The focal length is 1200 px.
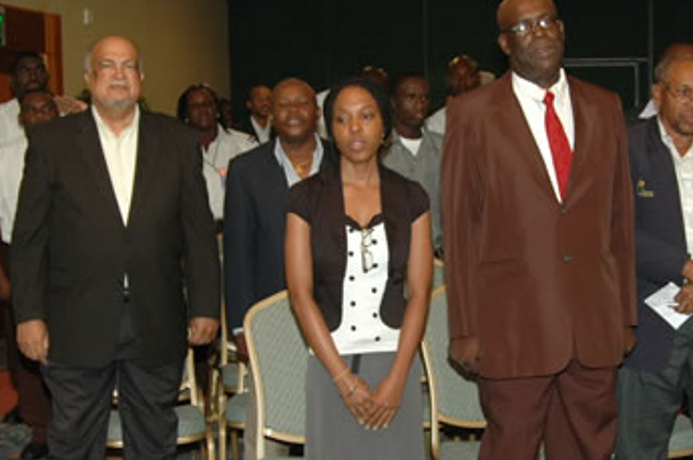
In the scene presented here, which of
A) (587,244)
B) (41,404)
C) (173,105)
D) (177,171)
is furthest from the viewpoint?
(173,105)

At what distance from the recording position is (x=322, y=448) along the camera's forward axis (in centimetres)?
350

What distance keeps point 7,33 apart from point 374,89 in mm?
6345

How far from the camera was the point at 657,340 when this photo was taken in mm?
3793

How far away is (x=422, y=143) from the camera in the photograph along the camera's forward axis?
612 cm

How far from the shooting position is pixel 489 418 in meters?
3.67

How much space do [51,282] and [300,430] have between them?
97 centimetres

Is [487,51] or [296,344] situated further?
[487,51]

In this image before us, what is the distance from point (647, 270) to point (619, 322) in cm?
31

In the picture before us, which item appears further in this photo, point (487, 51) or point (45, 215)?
point (487, 51)

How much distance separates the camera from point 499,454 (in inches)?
142

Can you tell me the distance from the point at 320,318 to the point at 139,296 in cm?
86

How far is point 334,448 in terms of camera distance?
11.5 feet

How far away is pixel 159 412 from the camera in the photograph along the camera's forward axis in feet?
14.0

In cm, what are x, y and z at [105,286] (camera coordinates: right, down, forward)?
(-80, 19, 406)

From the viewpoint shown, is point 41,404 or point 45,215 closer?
point 45,215

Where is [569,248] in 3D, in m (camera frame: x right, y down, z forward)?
(0.66, 0.05, 3.49)

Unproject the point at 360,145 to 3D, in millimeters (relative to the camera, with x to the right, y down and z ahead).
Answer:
(42, -244, 3496)

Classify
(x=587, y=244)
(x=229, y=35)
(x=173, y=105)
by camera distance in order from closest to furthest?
(x=587, y=244) → (x=173, y=105) → (x=229, y=35)

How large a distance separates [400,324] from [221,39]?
472 inches

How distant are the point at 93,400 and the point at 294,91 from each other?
4.89ft

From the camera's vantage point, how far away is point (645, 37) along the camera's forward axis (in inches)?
582

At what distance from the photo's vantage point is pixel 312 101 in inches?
192
